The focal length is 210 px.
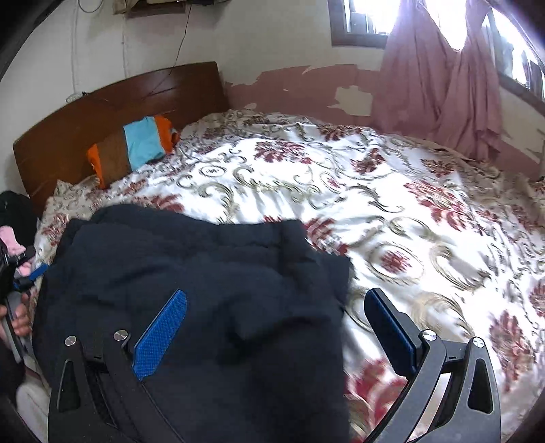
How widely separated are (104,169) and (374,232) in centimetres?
102.1

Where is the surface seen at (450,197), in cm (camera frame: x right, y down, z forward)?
(31.1, -5.7, 26.7)

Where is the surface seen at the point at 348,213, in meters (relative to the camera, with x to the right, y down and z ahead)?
(0.127, -0.028, 0.342)

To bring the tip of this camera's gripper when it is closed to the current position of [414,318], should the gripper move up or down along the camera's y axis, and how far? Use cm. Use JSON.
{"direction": "down", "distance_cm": 4.8}

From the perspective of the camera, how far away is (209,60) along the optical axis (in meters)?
1.074

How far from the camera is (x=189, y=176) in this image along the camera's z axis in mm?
439

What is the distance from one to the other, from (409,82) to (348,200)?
76.1 cm

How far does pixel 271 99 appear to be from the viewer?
1144mm

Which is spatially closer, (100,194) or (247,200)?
(247,200)

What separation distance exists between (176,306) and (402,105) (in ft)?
3.436

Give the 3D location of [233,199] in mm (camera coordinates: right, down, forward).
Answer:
(-76, -60, 398)

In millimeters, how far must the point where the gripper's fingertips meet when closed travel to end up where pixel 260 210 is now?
272

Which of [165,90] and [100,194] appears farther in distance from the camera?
[165,90]

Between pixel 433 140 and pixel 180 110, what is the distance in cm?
138.7

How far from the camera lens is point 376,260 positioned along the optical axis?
0.232 metres

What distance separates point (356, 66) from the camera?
73.5 centimetres

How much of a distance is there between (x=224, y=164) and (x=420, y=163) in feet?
1.933

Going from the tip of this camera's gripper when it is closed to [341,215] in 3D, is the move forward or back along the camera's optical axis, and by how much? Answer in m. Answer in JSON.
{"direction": "forward", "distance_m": 0.218}

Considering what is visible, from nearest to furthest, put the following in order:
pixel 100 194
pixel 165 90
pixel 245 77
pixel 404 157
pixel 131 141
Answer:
pixel 404 157 → pixel 100 194 → pixel 131 141 → pixel 165 90 → pixel 245 77

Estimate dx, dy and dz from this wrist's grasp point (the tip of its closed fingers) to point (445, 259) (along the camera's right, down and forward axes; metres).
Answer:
(0.210, -0.001, 0.063)

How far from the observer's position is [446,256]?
195 millimetres

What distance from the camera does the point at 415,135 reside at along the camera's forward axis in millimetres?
727

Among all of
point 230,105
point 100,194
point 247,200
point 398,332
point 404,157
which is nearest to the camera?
point 398,332

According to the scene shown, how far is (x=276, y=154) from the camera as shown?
0.496 metres

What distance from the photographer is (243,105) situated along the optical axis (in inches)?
50.79

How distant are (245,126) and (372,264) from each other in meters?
0.952

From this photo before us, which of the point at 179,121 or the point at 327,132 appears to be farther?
the point at 179,121
